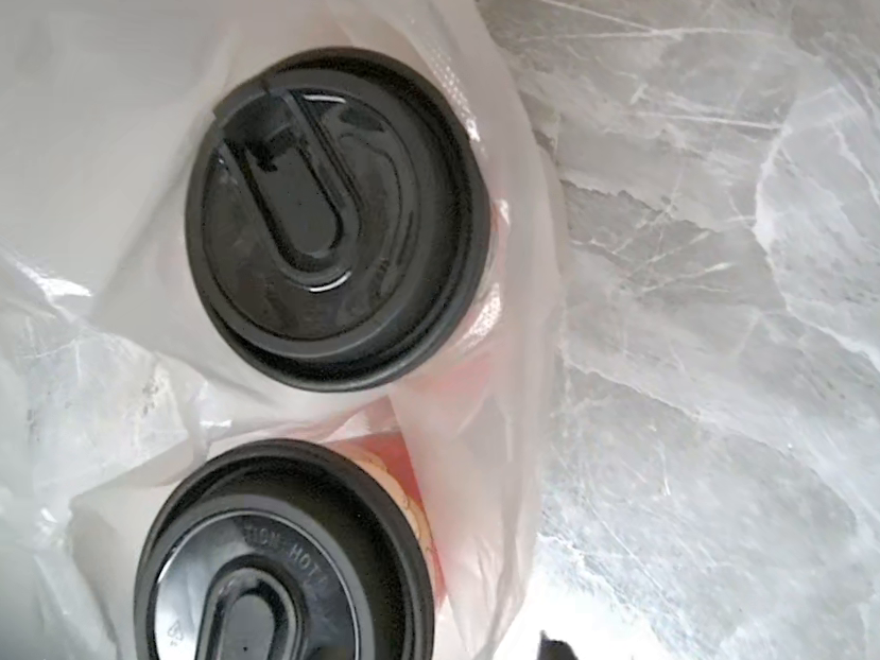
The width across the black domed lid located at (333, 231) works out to 8.3 centimetres.
